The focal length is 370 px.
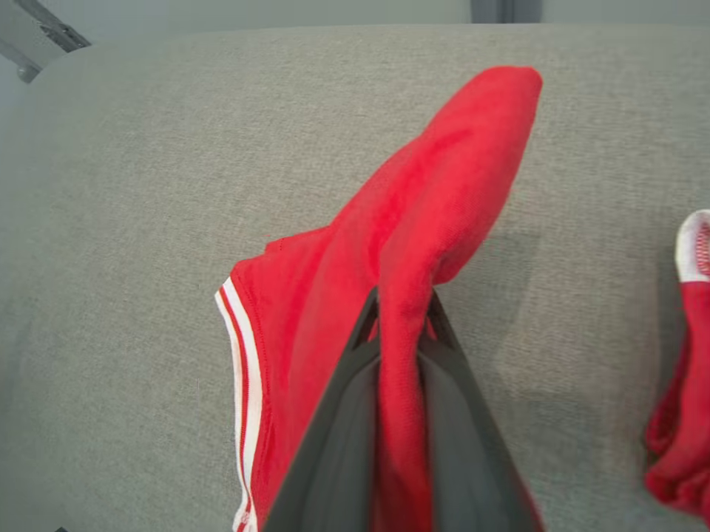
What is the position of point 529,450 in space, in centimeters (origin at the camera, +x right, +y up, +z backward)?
(8.1, -8.6, -16.2)

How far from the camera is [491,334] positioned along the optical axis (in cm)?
17.9

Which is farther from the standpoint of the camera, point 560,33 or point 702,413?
point 560,33

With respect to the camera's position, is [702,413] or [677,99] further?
[677,99]

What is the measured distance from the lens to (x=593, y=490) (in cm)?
15.1

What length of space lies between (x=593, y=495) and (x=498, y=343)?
0.251ft

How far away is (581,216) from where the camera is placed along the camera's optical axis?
17.8 centimetres

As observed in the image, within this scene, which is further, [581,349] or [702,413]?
[581,349]

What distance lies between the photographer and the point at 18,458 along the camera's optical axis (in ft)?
0.895

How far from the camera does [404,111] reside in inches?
8.85

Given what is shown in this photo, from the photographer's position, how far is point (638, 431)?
14.9cm

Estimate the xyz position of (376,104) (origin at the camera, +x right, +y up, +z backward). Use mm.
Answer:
(14, 104, -233)

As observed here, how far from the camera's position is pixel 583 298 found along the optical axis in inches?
6.62

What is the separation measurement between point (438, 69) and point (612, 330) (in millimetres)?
183

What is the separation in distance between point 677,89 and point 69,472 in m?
0.439

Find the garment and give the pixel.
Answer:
[426, 222]

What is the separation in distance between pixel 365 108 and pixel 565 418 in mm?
208

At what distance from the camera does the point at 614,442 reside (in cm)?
15.1
